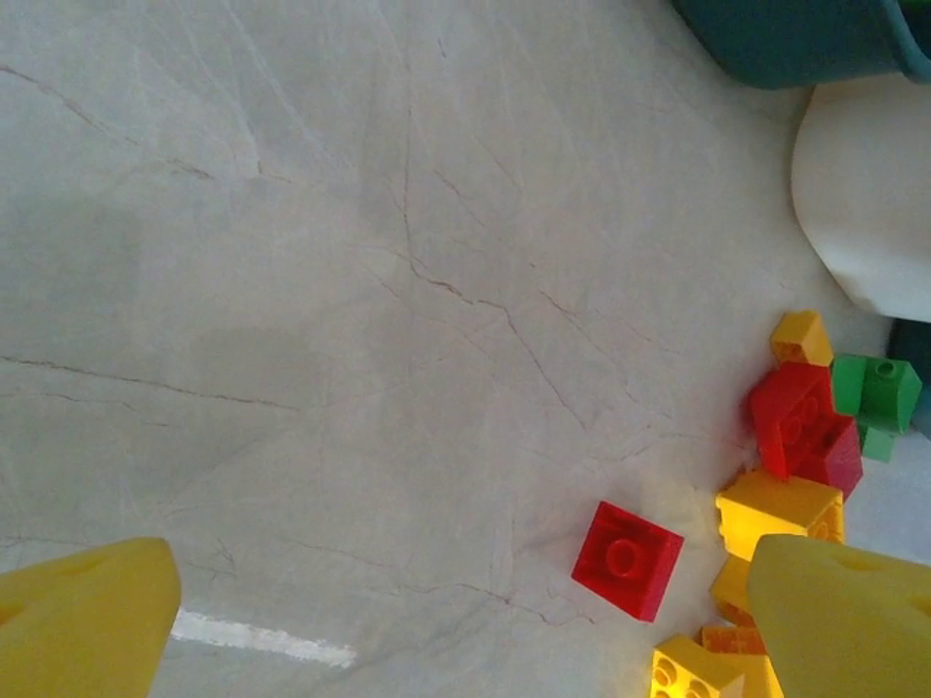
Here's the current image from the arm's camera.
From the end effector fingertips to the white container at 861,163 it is 24 centimeters.
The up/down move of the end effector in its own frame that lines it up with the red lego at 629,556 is 8 centimeters down.
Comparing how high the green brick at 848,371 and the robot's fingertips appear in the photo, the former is higher.
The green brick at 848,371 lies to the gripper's right.
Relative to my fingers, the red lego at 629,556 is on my right.
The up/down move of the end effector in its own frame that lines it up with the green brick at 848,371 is 7 centimeters down.
